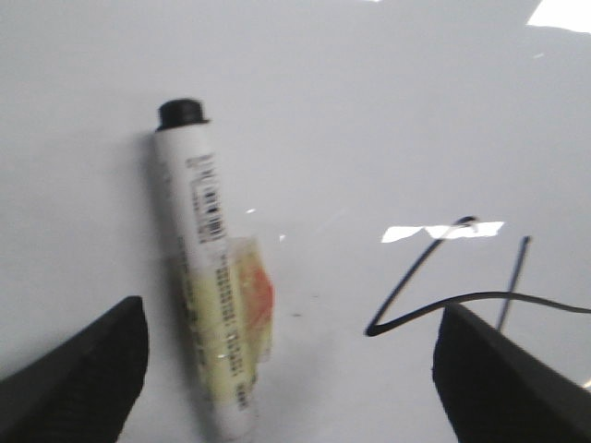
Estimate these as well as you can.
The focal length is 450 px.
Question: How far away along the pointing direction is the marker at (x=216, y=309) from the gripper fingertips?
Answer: 0.021 m.

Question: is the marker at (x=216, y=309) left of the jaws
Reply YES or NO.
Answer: YES.

